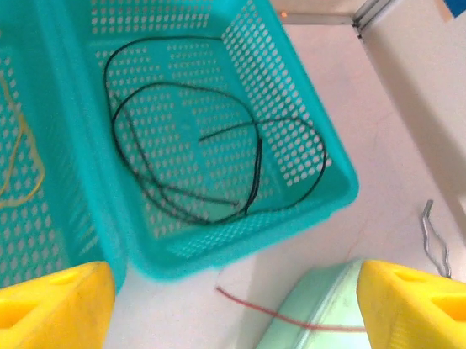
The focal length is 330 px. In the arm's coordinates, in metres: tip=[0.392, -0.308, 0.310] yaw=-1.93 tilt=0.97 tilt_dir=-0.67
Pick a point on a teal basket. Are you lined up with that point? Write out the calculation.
Teal basket: at (113, 0)
Spot straight below the gripper: (124, 306)
Gap right in the picture ≈ -0.063 m
Gap up in the picture ≈ 0.335 m
Picture right, in the arm's axes = (cos(yaw), sin(yaw)) = (cos(-1.93), sin(-1.93)) = (-0.352, -0.936)
Picture up, in the arm's axes = (-sin(yaw), cos(yaw)) = (0.936, -0.352)
Move = gap right × picture right + gap up × picture up = -0.063 × (-0.352, -0.936) + 0.335 × (0.936, -0.352) = (0.336, -0.059) m
Goal = tip + move = (0.392, -0.308) + (0.336, -0.059) = (0.728, -0.367) m
Length of the move = √(0.336² + (-0.059)²) = 0.341 m
Lined up (within 0.02 m)? 0.341 ≥ 0.02, so no
